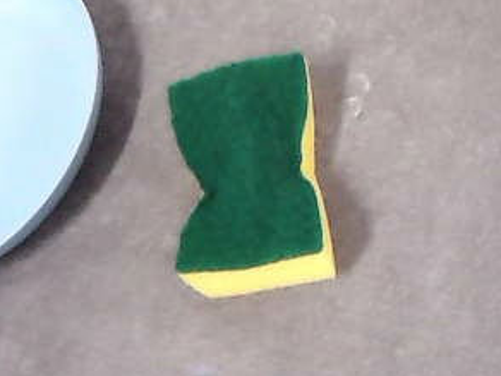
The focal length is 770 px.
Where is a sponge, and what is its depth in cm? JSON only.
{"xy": [256, 234], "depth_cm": 32.7}
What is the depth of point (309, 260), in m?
0.321
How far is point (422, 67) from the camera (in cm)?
35.9
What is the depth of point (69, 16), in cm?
42.4
